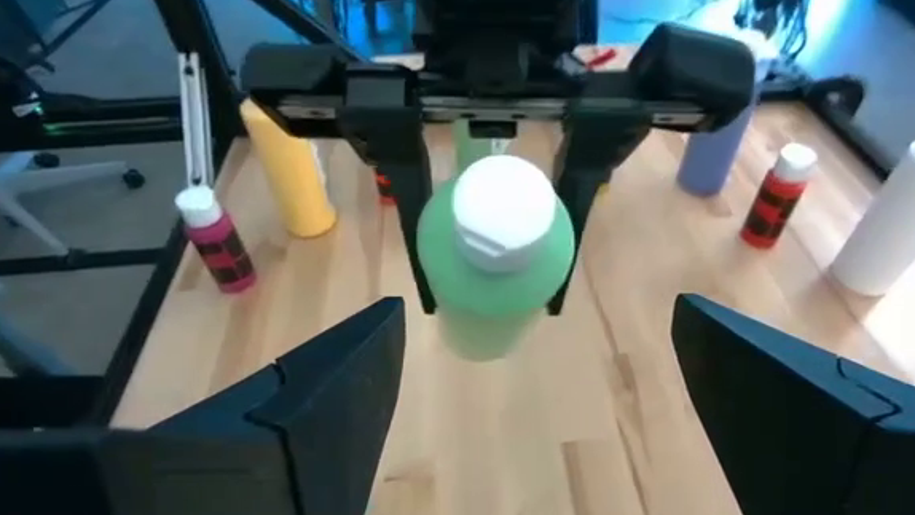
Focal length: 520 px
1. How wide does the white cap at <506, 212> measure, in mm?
26 millimeters.
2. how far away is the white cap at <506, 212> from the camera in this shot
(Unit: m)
0.133 meters.
